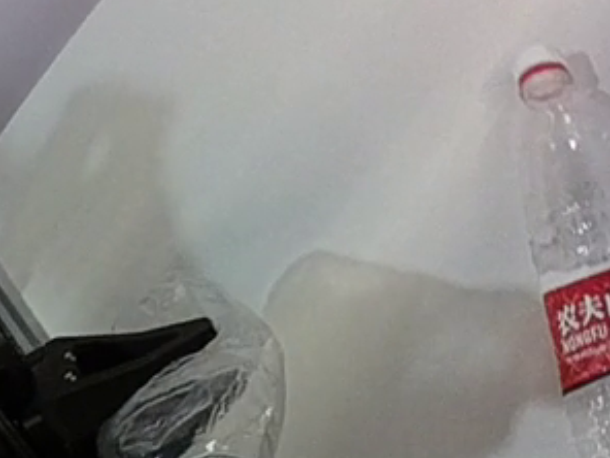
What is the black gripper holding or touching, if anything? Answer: A clear, crinkly, see-through object
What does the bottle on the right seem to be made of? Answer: It seems to be made of clear plastic.
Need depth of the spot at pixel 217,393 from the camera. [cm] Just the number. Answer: 26.1
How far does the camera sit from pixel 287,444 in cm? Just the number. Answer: 40.1
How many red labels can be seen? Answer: Just one
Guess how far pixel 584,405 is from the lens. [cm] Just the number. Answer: 29.2
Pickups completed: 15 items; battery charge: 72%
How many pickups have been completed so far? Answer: So far, 15 items have been picked up.
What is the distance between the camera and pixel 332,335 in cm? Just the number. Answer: 41.8
